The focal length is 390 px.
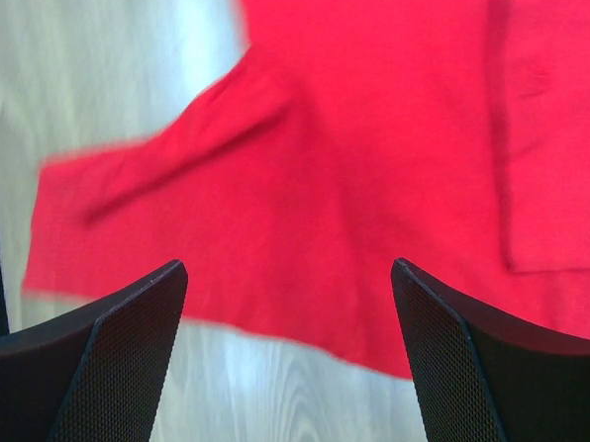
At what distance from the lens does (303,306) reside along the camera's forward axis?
0.785 ft

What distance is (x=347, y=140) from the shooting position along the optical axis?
0.232m

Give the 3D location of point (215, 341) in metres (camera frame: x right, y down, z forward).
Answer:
(-0.050, 0.076, 0.247)

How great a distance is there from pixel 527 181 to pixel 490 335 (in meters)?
0.180

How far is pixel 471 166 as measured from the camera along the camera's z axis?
0.742 feet

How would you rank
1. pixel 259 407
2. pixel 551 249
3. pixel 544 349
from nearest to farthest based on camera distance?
1. pixel 544 349
2. pixel 551 249
3. pixel 259 407

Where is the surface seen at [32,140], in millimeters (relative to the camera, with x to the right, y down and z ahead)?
(-170, -52, 251)

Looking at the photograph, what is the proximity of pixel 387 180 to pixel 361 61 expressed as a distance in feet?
0.237

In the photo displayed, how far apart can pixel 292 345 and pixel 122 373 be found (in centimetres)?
15.4

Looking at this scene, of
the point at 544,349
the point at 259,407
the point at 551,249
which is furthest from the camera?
the point at 259,407

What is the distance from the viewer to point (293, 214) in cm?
23.7

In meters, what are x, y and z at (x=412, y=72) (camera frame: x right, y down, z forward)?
(0.069, -0.088, 0.227)

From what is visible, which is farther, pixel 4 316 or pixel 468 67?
pixel 4 316

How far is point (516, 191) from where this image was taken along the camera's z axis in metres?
0.222

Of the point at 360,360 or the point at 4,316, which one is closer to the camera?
the point at 360,360

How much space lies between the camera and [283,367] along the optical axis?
0.799ft

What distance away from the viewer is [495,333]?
0.253ft

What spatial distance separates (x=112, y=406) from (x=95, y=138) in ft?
0.651

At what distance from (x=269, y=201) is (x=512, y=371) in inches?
7.26

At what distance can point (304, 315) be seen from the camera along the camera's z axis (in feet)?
0.786

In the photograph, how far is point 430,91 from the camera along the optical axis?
227 mm

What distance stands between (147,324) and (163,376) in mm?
24
